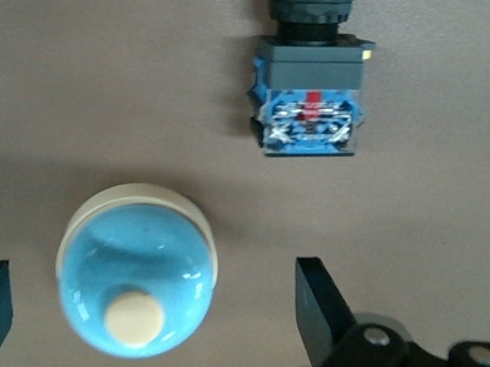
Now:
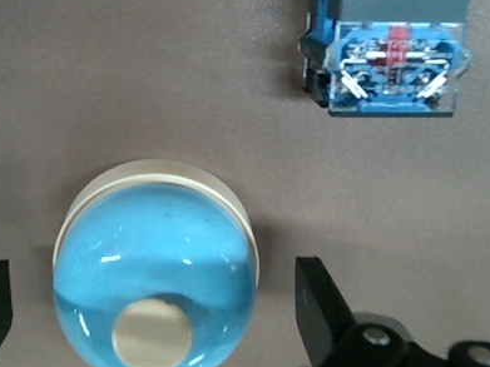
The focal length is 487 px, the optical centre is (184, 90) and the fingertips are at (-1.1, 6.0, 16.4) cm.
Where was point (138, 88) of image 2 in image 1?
[122, 127]
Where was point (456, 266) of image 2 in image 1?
[372, 262]
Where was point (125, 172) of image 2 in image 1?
[114, 194]
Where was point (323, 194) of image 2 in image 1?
[266, 208]
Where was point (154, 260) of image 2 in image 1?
[136, 262]
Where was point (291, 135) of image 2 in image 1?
[240, 164]
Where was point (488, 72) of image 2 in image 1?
[381, 120]
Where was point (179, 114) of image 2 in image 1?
[154, 146]
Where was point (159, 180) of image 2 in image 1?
[139, 202]
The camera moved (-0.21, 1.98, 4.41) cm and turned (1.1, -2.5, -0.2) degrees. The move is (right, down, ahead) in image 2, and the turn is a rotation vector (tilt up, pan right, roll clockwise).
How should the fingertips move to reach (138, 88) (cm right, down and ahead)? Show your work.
Same point in image 1: (122, 127)
Lens distortion: small
Without the rotation = (122, 127) rotated by (-1.1, 2.5, 0.2) degrees = (143, 136)
Shift in y = 136 − 88 = 48 px
Pixels from centre = 136 − 90 = 46 px
Depth = (focal length × move down − pixels from centre × move ahead) / shift = (487 × 1.98 − 46 × 4.41) / 48 = (964.26 − 202.86) / 48 = 761.4 / 48 = 15.9 cm
Right of the camera = (x − centre x) × depth / focal length = (138 − 184) × 15.9 / 487 = -1.5 cm
Down from the camera = (y − centre y) × depth / focal length = (88 − 90) × 15.9 / 487 = -0.1 cm
Offset = (right, down, depth) − fingertips = (-1.5, -0.1, 15.9) − (-1.1, 6.0, 16.4) = (-0.4, -6.1, -0.5) cm
Would closing now pinch that exact spot? no
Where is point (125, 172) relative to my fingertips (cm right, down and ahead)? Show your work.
Same point in image 1: (114, 194)
Lens distortion: small
Without the rotation = (114, 194) rotated by (-1.1, 2.5, 0.2) degrees = (135, 203)
Shift in y = 203 − 172 = 31 px
Pixels from centre = 203 − 90 = 113 px
Depth = (focal length × move down − pixels from centre × move ahead) / shift = (487 × 1.98 − 113 × 4.41) / 31 = (964.26 − 498.33) / 31 = 465.93 / 31 = 15.0 cm
Right of the camera = (x − centre x) × depth / focal length = (125 − 184) × 15.0 / 487 = -1.8 cm
Down from the camera = (y − centre y) × depth / focal length = (172 − 90) × 15.0 / 487 = 2.5 cm
Offset = (right, down, depth) − fingertips = (-1.8, 2.5, 15.0) − (-1.1, 6.0, 16.4) = (-0.7, -3.5, -1.4) cm
Would closing now pinch that exact spot? no
